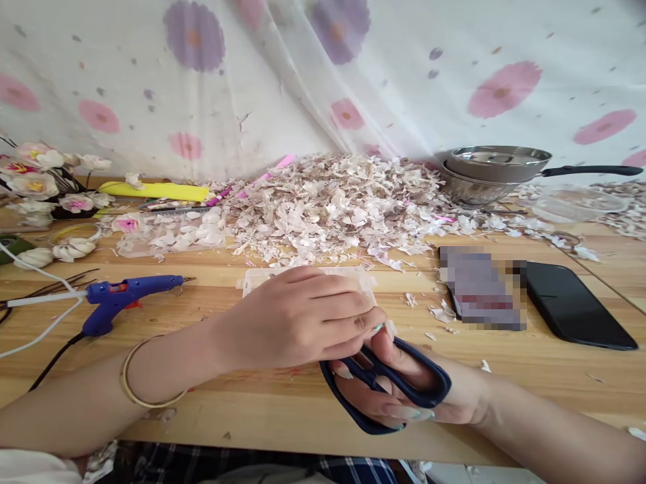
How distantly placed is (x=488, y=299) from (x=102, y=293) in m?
0.509

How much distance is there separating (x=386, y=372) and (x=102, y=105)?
712 mm

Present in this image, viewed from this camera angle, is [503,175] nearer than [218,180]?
Yes

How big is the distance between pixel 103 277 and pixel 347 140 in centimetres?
58.0

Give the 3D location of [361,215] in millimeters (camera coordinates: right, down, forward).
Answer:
(67, -66, 413)

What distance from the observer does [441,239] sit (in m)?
0.438

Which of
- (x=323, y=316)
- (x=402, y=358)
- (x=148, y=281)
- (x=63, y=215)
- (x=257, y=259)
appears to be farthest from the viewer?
(x=63, y=215)

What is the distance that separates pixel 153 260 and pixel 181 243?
0.061 m

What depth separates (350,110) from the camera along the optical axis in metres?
0.397

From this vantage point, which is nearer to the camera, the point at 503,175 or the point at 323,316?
the point at 323,316

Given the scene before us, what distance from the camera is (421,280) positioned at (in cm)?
36.2

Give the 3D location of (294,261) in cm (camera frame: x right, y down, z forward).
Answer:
(-4.9, 4.4, 34.8)

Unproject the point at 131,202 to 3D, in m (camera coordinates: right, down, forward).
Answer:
(-0.471, -0.132, 0.449)

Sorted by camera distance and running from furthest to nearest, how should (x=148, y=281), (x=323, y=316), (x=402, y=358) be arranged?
(x=148, y=281), (x=402, y=358), (x=323, y=316)

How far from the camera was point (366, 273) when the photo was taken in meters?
0.355

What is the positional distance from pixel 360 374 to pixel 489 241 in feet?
1.382

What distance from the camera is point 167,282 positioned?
254mm

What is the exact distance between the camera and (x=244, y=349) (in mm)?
132

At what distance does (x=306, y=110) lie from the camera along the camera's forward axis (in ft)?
1.330

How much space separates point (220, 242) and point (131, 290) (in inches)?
6.65

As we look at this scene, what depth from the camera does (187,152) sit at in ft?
1.500

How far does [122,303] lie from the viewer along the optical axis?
0.219 meters

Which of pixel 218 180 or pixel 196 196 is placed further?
pixel 218 180
